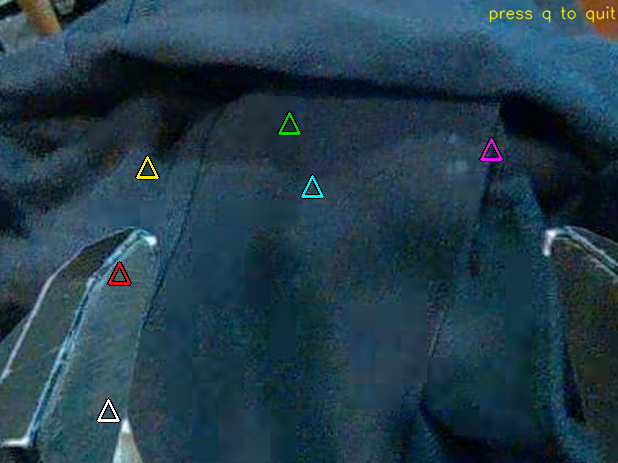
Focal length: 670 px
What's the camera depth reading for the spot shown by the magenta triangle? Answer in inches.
7.1 inches
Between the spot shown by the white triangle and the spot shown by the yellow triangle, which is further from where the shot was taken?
the spot shown by the yellow triangle
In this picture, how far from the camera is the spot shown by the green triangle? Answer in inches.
7.7 inches
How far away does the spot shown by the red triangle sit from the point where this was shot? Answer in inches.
3.7 inches
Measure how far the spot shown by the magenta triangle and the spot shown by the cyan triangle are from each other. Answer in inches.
2.0 inches
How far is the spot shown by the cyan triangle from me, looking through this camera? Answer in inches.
7.6 inches
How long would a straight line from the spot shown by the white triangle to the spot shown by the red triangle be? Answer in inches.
0.7 inches
